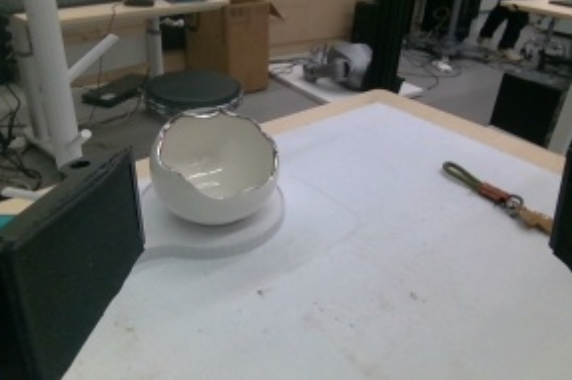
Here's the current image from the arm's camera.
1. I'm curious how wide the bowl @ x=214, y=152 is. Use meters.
0.130
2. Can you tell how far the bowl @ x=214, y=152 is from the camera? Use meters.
0.505
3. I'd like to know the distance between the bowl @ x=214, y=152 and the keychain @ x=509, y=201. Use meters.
0.375
